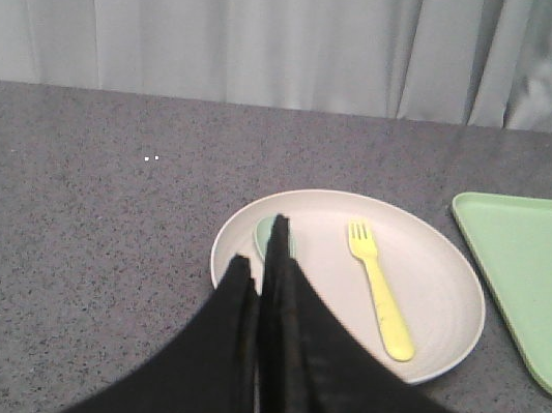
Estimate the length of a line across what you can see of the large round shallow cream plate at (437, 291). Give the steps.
True span ~ 22.4 cm
Edge pixels: (238, 212), (479, 333)
Span in pixels = sqrt((479 - 238)**2 + (333 - 212)**2) = 270 px
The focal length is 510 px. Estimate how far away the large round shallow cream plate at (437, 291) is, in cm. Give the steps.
Distance from the camera = focal length * true span / span in pixels = 510 * 22.4 / 270 = 42.3 cm
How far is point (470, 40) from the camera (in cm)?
69.5
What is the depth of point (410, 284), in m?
0.46
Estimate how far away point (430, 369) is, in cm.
37.0
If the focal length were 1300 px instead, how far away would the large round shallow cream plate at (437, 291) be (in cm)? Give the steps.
Distance from the camera = focal length * true span / span in pixels = 1300 * 22.4 / 270 = 107.9 cm
